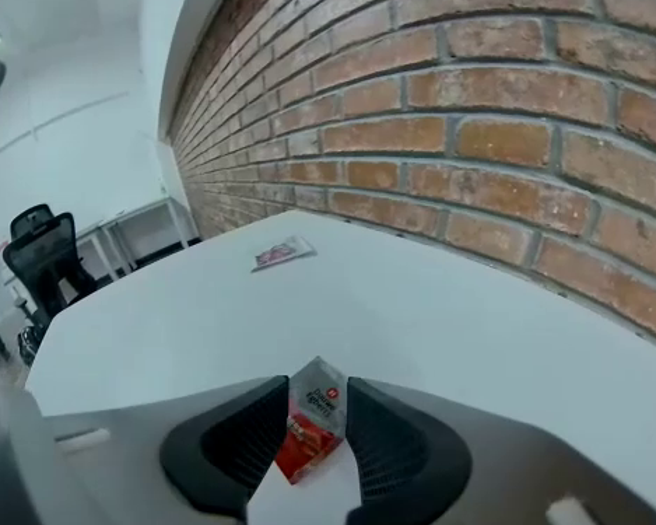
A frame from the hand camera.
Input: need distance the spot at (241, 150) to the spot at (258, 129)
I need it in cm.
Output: 15.8 cm
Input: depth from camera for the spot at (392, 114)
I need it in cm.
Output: 26.2 cm
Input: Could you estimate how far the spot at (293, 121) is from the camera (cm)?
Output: 41.2 cm
